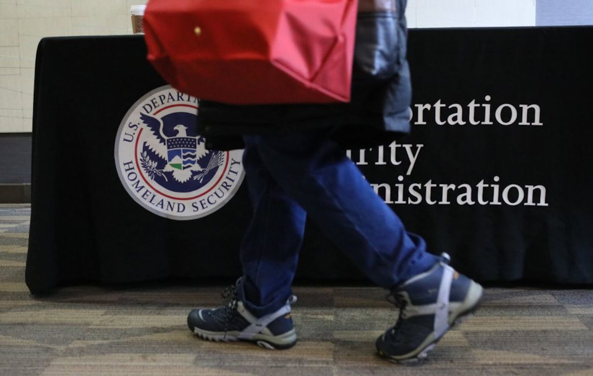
Question: How long is the hiking shoe @ <244, 324> at its longest point?
Answer: 0.29 m

Question: What depth would a depth sensor at the camera report for the shoe sole @ <257, 339>?
Answer: 2.31 m

Question: How far would I have to move to get from the shoe sole @ <257, 339> to the hiking shoe @ <244, 324> in a straight line?
Answer: 0.05 m

Question: Can you tell how far the hiking shoe @ <244, 324> is from the camera?
Answer: 2.30 m

